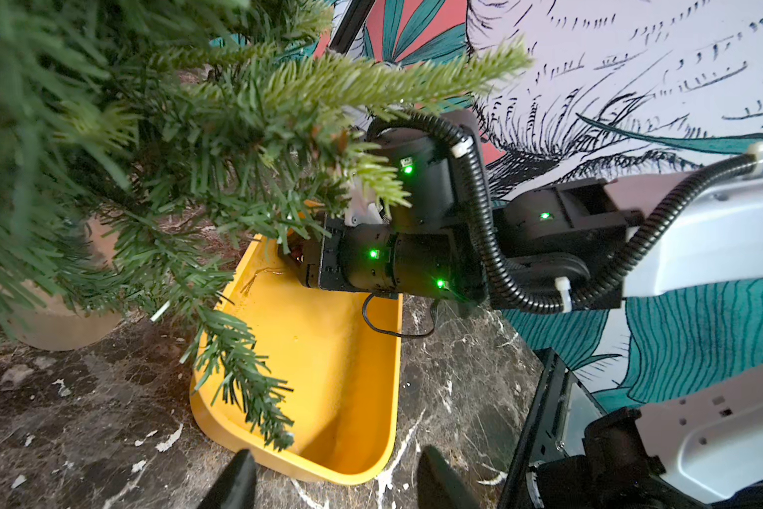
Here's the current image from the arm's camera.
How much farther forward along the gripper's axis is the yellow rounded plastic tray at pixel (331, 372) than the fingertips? 200 mm
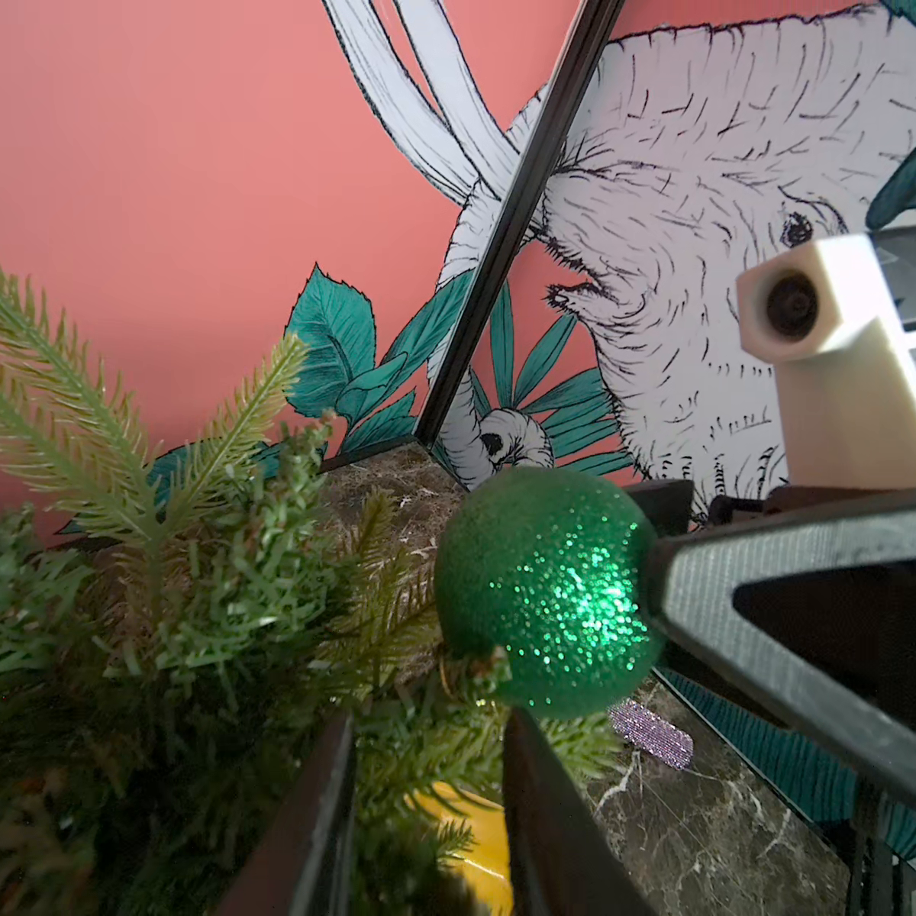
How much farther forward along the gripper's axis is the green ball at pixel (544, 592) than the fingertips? 18 mm
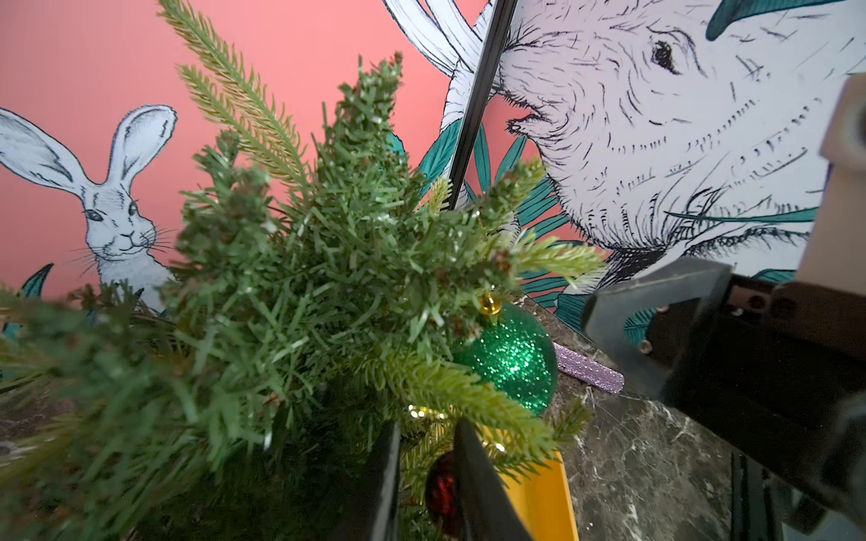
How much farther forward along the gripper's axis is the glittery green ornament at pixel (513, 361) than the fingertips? 39 mm
